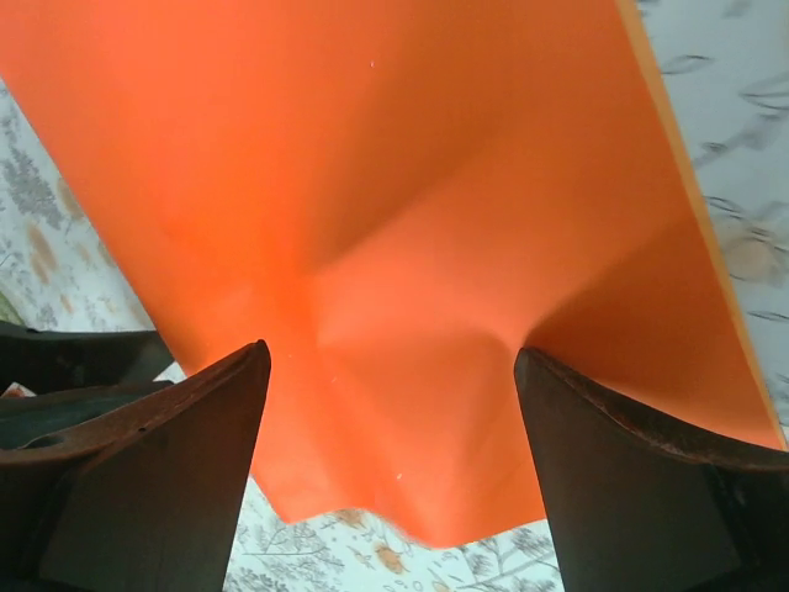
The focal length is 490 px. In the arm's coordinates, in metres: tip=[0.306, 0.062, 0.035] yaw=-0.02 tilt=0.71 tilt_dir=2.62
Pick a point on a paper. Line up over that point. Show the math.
Paper: pixel (370, 160)
Where the gripper would land: (427, 327)
Offset right in the picture ~ -0.022 m
Offset up in the picture ~ 0.053 m
Picture right, in the arm's axes = (cos(yaw), sin(yaw)) = (cos(-0.02), sin(-0.02)) = (1.000, -0.020)
Picture up, in the arm's axes = (-sin(yaw), cos(yaw)) = (0.020, 1.000)
Move = offset right * picture right + offset up * picture up = -0.022 * (1.000, -0.020) + 0.053 * (0.020, 1.000) = (-0.021, 0.053) m
Goal = tip + move = (0.306, 0.062) + (-0.021, 0.053) = (0.285, 0.115) m
Distance to move = sqrt((-0.021)**2 + 0.053**2) = 0.057 m
Lined up to begin with (within 0.02 m)? 0.057 >= 0.02, so no
